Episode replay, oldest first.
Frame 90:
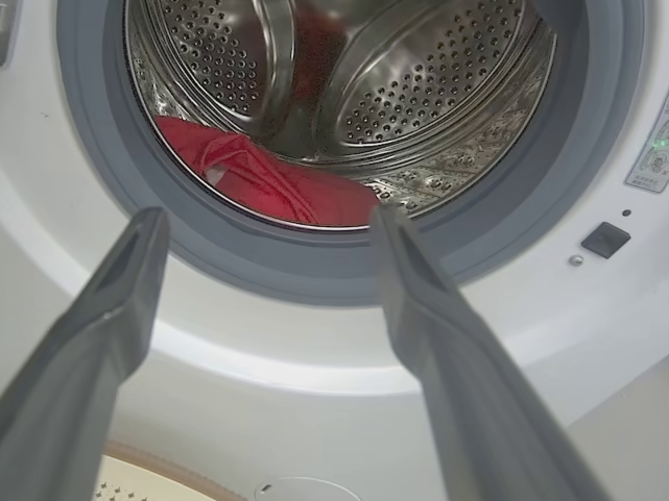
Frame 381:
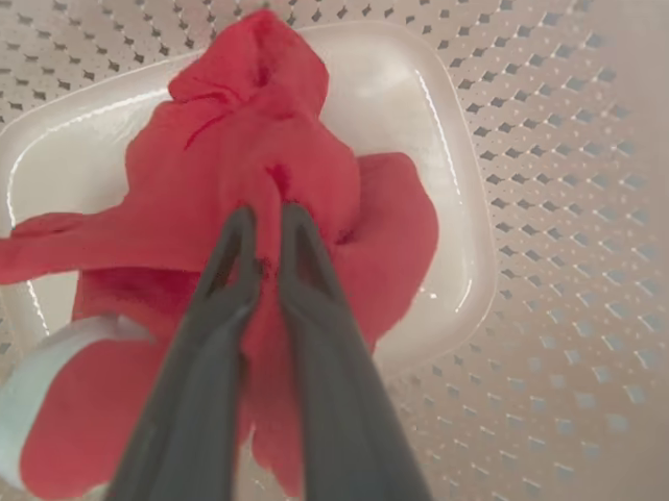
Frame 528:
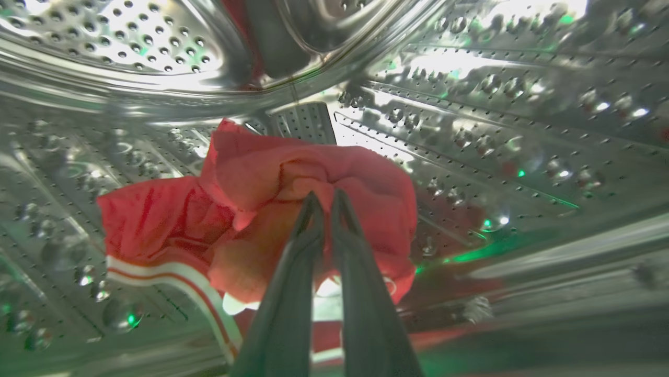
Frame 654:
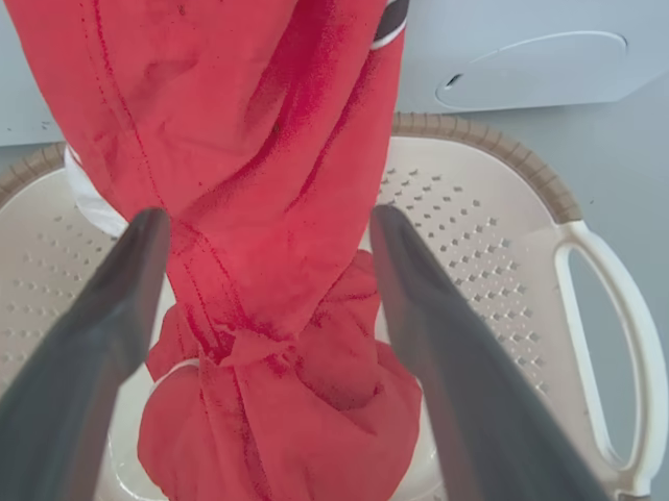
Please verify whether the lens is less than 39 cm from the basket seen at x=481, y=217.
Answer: Yes
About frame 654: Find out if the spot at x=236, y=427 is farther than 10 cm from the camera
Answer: Yes
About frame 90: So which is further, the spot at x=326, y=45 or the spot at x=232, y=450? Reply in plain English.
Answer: Of the spot at x=326, y=45 and the spot at x=232, y=450, the one farther from the camera is the spot at x=326, y=45.
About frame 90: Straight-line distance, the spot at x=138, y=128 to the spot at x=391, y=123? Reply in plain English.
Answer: The vector from the spot at x=138, y=128 to the spot at x=391, y=123 has a length of 42.8 cm.
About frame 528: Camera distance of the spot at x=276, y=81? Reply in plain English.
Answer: The image puts the spot at x=276, y=81 at a depth of 32.3 cm.
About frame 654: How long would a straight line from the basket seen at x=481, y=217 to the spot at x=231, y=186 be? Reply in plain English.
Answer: Taking depth into account, the basket seen at x=481, y=217 and the spot at x=231, y=186 are 16.0 cm apart.
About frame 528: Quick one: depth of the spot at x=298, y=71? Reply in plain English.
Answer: The spot at x=298, y=71 sits 32.1 cm from the camera.
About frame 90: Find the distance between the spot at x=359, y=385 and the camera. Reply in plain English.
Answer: The spot at x=359, y=385 is at a depth of 44.4 cm.
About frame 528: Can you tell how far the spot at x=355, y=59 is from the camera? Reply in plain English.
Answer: Measured from the camera, the spot at x=355, y=59 is 30.8 cm away.
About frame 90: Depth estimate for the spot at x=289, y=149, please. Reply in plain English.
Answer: The depth of the spot at x=289, y=149 is 75.3 cm.
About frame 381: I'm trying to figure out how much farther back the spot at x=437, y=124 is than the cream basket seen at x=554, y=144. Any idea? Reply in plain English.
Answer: Compared with the cream basket seen at x=554, y=144, the spot at x=437, y=124 is farther from the lens by 5.8 cm.
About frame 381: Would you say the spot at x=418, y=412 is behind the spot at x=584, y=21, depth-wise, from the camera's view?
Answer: Yes
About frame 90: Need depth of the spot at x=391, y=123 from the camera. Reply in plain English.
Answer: Measured from the camera, the spot at x=391, y=123 is 73.1 cm away.
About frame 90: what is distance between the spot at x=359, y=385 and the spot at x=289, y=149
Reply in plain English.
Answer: Between the spot at x=359, y=385 and the spot at x=289, y=149, the distance is 41.4 cm.
